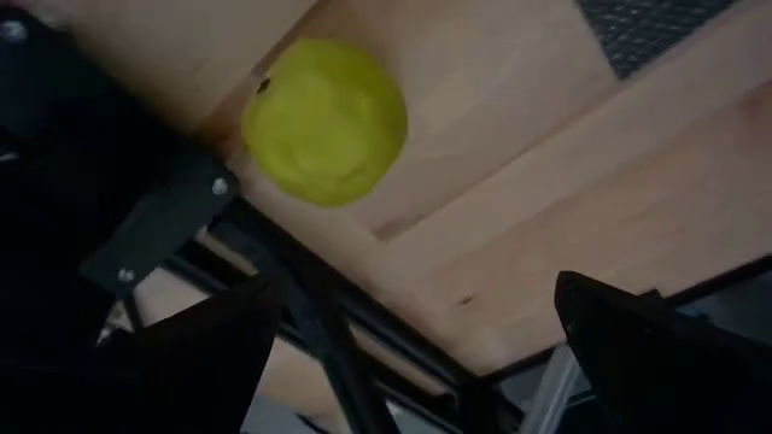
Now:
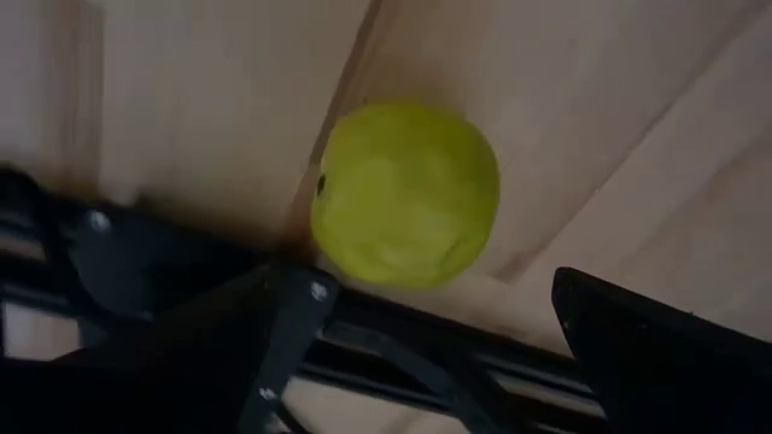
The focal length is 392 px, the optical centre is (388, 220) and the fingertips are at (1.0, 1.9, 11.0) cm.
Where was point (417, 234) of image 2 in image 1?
[330, 149]
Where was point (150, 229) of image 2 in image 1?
[71, 64]
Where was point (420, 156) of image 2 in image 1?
[352, 89]
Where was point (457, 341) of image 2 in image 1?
[324, 278]
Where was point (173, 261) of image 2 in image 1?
[84, 104]
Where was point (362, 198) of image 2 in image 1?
[297, 106]
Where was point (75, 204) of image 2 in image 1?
out of view
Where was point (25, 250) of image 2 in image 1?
out of view
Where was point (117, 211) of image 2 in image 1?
[39, 27]
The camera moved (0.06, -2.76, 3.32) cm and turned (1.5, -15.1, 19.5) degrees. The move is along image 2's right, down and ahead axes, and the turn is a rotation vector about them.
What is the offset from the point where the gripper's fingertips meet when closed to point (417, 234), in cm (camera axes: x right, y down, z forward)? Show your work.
In image 1: (330, 149)
Lens distortion: small
Corrected for the turn = (330, 149) rotated by (-1.5, 15.1, -19.5) degrees = (414, 166)
Shift in y = 166 - 234 = -68 px
Pixels from centre = 166 - 220 = -54 px
Depth = (focal length * move down - pixels from centre * move ahead) / shift = (392 * (-2.76) - (-54) * 3.32) / (-68) = (-1081.92 - (-179.28)) / (-68) = -902.64 / (-68) = 13.3 cm
Right of the camera = (x - centre x) * depth / focal length = (417 - 388) * 13.3 / 392 = 1.0 cm
Down from the camera = (y - centre y) * depth / focal length = (234 - 220) * 13.3 / 392 = 0.5 cm
Offset = (right, down, depth) - fingertips = (1.0, 0.5, 13.3) - (1.0, 1.9, 11.0) = (0.0, -1.4, 2.3) cm
Is that point where the fingertips would close? no
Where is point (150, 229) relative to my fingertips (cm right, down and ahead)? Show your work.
In image 1: (71, 64)
Lens distortion: small
Corrected for the turn = (71, 64) rotated by (-1.5, 15.1, -19.5) degrees = (190, 179)
Shift in y = 179 - 229 = -50 px
Pixels from centre = 179 - 220 = -41 px
Depth = (focal length * move down - pixels from centre * move ahead) / shift = (392 * (-2.76) - (-41) * 3.32) / (-50) = (-1081.92 - (-136.12)) / (-50) = -945.8 / (-50) = 18.9 cm
Right of the camera = (x - centre x) * depth / focal length = (150 - 388) * 18.9 / 392 = -11.5 cm
Down from the camera = (y - centre y) * depth / focal length = (229 - 220) * 18.9 / 392 = 0.4 cm
Offset = (right, down, depth) - fingertips = (-11.5, 0.4, 18.9) - (1.0, 1.9, 11.0) = (-12.5, -1.5, 7.9) cm
Is that point where the fingertips would close? no
